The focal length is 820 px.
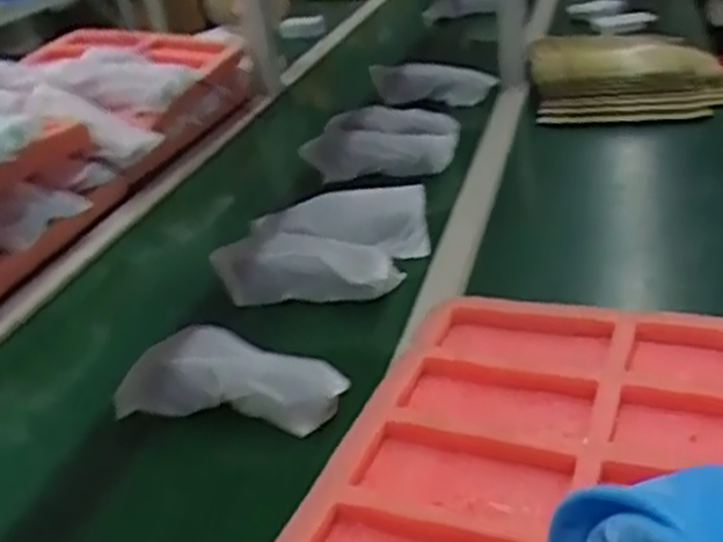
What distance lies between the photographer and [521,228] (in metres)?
1.370

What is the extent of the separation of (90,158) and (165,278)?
18.8cm

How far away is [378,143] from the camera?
3.438 feet

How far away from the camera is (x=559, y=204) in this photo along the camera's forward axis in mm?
1285

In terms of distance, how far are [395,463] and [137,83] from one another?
77.3 cm

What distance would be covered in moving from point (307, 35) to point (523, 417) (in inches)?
49.78

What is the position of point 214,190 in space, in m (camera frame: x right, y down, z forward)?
(-0.230, -0.127, 1.301)

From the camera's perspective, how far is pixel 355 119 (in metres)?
1.101

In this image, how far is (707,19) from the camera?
1.941 m

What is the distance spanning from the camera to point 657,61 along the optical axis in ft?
3.861

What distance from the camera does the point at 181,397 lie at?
66.2 cm

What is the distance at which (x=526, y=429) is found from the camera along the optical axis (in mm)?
567

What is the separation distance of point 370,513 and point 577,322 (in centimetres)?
26.1

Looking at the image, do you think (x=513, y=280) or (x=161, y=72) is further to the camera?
(x=513, y=280)

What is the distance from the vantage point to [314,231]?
2.767 ft

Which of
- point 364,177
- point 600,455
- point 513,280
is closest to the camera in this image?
point 600,455

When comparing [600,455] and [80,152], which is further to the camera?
[80,152]

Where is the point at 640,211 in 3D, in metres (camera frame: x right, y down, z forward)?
(0.326, -0.070, 0.949)

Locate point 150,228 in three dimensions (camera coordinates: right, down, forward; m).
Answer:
(-0.286, -0.057, 1.125)

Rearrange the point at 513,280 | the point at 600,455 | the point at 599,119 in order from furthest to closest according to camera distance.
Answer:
the point at 513,280, the point at 599,119, the point at 600,455

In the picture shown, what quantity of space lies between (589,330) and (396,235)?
26.4cm

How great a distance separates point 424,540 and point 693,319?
0.288 meters
